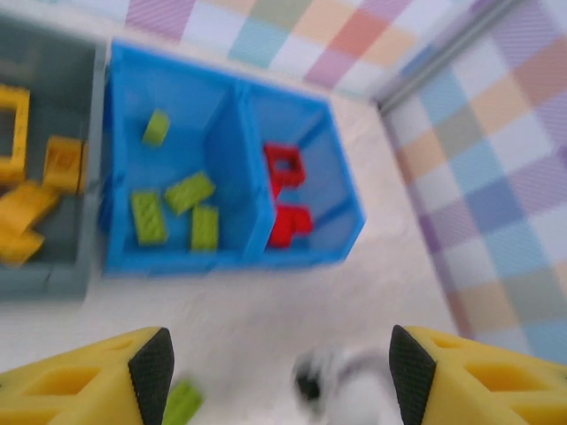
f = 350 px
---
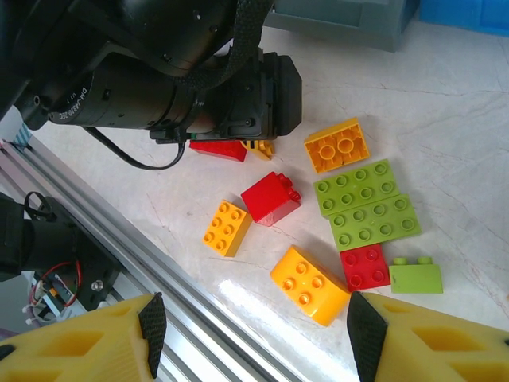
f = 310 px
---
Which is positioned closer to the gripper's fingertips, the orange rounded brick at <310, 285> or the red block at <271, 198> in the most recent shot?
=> orange rounded brick
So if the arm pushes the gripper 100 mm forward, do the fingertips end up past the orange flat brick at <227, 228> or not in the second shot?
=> No
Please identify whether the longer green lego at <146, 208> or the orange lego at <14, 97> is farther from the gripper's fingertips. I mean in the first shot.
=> orange lego
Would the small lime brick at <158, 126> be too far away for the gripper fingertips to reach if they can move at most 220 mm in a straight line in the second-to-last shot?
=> Yes
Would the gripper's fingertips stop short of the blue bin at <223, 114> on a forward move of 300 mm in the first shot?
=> Yes
